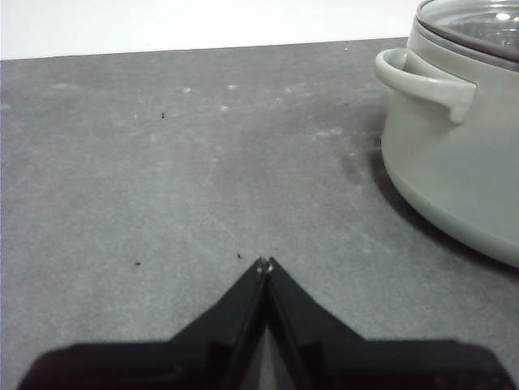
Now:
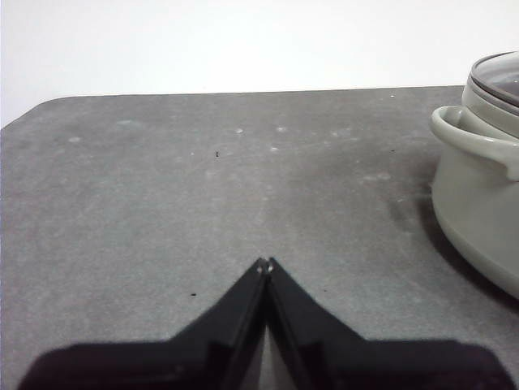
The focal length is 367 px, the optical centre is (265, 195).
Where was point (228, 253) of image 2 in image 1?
[175, 219]
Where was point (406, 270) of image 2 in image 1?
[357, 222]
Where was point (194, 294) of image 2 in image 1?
[138, 263]
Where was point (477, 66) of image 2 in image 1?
[422, 7]
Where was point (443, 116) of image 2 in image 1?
[387, 59]
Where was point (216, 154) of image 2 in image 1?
[162, 116]
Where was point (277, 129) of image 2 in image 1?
[228, 87]
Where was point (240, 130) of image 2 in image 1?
[188, 89]
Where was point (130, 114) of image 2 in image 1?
[67, 77]
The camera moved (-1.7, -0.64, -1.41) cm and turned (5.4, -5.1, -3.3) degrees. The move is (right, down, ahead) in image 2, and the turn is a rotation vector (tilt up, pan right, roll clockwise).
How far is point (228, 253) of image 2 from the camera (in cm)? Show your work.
In image 1: (175, 219)
Lens distortion: small
Corrected for the turn = (175, 219) rotated by (-5.4, 5.1, 3.3) degrees = (206, 249)
Disparity in x = 206 - 228 = -22 px
Pixels from centre = 206 - 265 = -59 px
Depth = (focal length * move right - pixels from centre * move ahead) / disparity = (367 * (-1.7) - (-59) * (-1.41)) / (-22) = (-623.9 - 83.19) / (-22) = -707.09 / (-22) = 32.1 cm
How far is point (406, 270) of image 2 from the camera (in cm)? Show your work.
In image 1: (357, 222)
Lens distortion: small
Corrected for the turn = (357, 222) rotated by (-5.4, 5.1, 3.3) degrees = (391, 265)
Disparity in x = 391 - 406 = -15 px
Pixels from centre = 391 - 265 = 126 px
Depth = (focal length * move right - pixels from centre * move ahead) / disparity = (367 * (-1.7) - 126 * (-1.41)) / (-15) = (-623.9 - (-177.66)) / (-15) = -446.24 / (-15) = 29.7 cm
